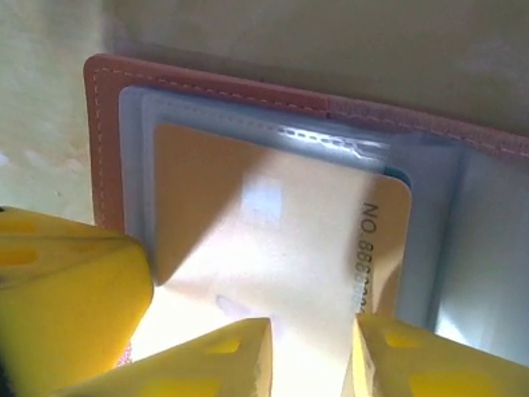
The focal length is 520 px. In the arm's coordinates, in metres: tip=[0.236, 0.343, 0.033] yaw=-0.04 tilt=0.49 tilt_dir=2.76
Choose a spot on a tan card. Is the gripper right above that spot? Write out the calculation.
Tan card: pixel (286, 237)
Going straight down, the gripper lands at: (327, 321)
Error right in the image ≈ -0.008 m
Error up in the image ≈ 0.017 m
Image right, in the arm's axes = (cos(yaw), sin(yaw)) = (cos(-0.04), sin(-0.04)) = (0.999, -0.040)
Image up, in the arm's axes = (-sin(yaw), cos(yaw)) = (0.040, 0.999)
Move = error right × image right + error up × image up = -0.008 × (0.999, -0.040) + 0.017 × (0.040, 0.999) = (-0.007, 0.017) m
Goal = tip + move = (0.236, 0.343) + (-0.007, 0.017) = (0.229, 0.360) m
Length of the move = √((-0.007)² + 0.017²) = 0.018 m
Lined up (within 0.02 m)? 0.018 < 0.02, so yes
